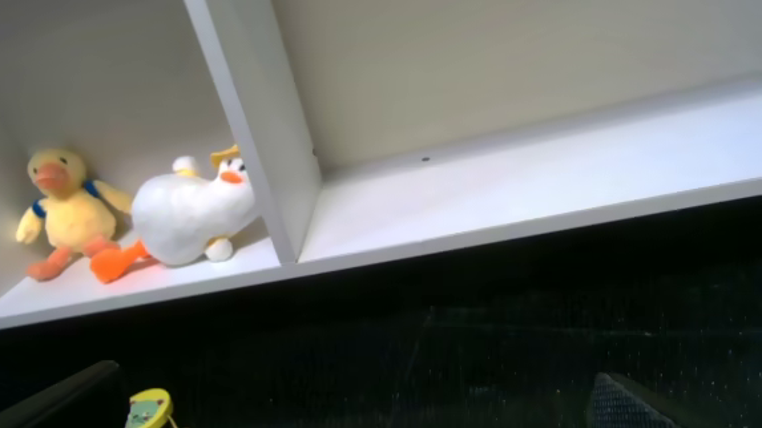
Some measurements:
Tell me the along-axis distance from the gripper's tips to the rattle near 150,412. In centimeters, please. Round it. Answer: About 16 centimeters
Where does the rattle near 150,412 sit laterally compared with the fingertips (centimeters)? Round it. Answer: 15 centimeters left
